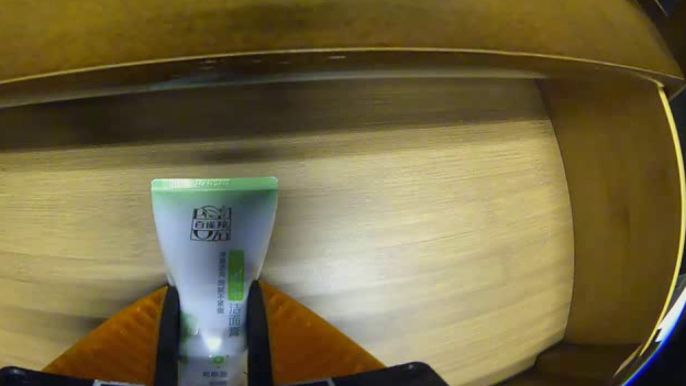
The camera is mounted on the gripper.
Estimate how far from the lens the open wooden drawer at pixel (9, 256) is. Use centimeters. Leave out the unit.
13.0
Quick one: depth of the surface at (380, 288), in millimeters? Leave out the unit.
178
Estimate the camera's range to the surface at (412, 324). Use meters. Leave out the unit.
0.178
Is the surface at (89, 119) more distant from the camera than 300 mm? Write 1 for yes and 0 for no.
0
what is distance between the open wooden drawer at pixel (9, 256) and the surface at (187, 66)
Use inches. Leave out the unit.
7.0
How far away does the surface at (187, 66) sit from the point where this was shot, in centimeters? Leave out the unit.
6.1
